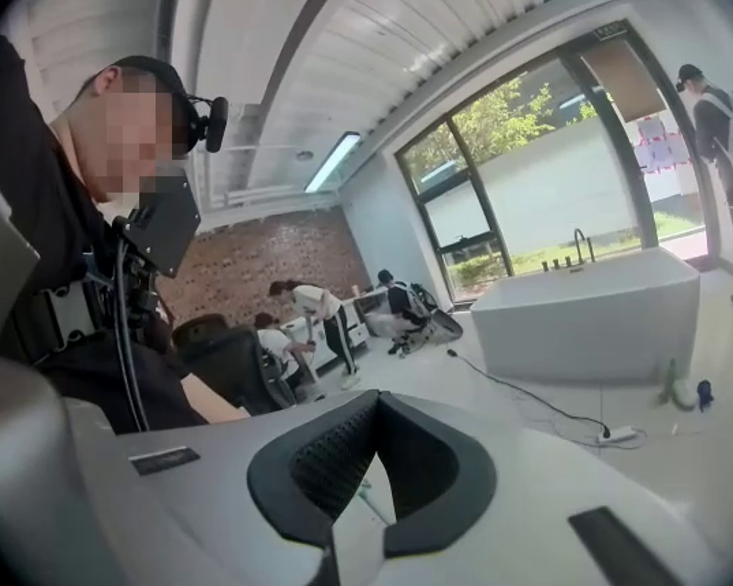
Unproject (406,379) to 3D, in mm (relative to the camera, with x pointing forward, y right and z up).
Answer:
(3125, 624, -1377)

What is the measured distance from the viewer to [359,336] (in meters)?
4.948

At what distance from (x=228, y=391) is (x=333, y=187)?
579.0cm

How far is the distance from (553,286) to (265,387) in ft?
9.549

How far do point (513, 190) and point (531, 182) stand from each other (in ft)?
1.214

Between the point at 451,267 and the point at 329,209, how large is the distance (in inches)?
156.99

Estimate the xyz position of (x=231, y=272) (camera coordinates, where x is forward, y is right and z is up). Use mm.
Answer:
(4258, -3129, 444)

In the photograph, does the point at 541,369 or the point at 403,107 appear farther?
the point at 403,107

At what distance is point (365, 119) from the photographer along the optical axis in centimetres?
353.6

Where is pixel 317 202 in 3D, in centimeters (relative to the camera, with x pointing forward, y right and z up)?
(580.5, -150.3, 272.5)

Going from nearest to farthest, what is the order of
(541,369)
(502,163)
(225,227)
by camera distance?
(541,369)
(502,163)
(225,227)

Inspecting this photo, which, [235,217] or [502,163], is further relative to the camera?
[235,217]

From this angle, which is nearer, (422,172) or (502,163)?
(502,163)

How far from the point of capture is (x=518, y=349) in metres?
1.801

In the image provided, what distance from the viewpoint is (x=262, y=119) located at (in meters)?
2.379

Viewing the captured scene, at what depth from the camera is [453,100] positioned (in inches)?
115.30

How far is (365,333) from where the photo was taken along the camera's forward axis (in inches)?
198.55

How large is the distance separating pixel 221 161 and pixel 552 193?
623.7cm

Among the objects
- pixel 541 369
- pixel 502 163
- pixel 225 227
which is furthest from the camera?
pixel 225 227

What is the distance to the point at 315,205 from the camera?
19.002 feet

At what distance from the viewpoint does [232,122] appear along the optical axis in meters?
2.312

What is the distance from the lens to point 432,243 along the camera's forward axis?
16.001 feet

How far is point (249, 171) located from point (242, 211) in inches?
53.66
